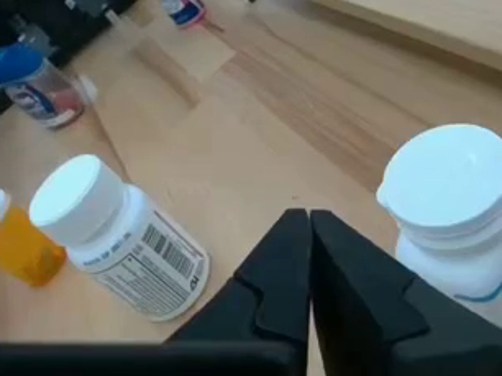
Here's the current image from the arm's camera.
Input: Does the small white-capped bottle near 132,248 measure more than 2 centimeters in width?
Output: Yes
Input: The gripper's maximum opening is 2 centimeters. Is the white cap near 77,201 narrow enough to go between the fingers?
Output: No
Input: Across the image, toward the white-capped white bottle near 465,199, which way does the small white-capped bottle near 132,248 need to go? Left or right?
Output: Right
